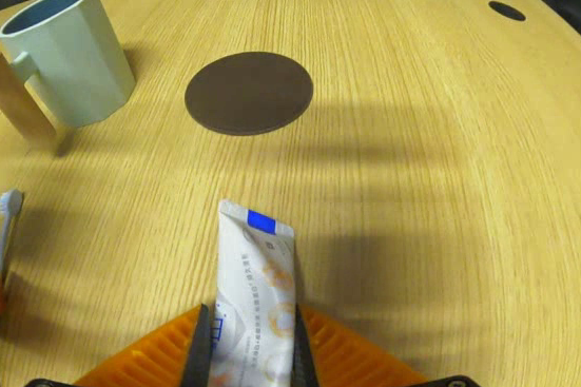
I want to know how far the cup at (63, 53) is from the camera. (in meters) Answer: Looks like 0.179m.
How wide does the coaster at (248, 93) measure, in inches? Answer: About 3.6in, judging by the image.
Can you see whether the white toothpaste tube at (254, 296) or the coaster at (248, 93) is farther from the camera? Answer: The coaster, it's more distant.
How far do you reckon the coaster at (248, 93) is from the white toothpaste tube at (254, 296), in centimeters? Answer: Somewhere around 15.6cm.
